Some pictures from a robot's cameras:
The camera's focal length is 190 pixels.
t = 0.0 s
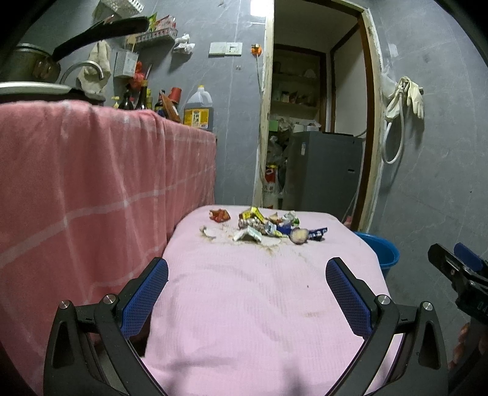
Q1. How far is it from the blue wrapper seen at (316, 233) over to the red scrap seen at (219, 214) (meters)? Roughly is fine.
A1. 0.24 m.

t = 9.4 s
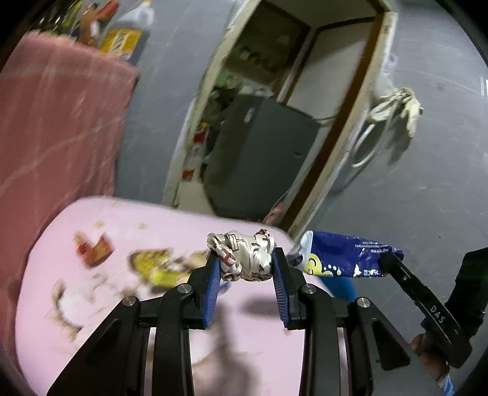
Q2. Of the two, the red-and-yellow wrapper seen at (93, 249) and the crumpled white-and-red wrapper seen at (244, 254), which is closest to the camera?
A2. The crumpled white-and-red wrapper.

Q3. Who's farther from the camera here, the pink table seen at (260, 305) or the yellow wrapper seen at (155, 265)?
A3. The pink table.

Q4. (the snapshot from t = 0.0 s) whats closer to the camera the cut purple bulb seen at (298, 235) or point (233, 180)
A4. The cut purple bulb seen at (298, 235).

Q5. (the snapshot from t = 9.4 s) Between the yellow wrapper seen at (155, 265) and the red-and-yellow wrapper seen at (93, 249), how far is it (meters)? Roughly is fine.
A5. 0.08 m.

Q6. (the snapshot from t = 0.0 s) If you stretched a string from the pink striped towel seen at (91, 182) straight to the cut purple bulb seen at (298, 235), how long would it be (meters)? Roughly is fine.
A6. 0.37 m.

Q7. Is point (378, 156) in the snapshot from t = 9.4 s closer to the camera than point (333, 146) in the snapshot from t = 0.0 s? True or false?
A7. True.

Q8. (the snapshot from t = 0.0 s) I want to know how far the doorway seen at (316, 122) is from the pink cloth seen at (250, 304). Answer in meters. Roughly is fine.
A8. 2.27 m.

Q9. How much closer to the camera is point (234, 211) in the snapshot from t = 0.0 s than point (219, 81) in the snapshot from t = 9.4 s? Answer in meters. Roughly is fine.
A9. 0.89 m.

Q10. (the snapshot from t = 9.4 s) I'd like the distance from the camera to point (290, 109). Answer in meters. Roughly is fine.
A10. 1.02 m.

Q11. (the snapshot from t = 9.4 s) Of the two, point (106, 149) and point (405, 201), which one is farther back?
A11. Point (405, 201).

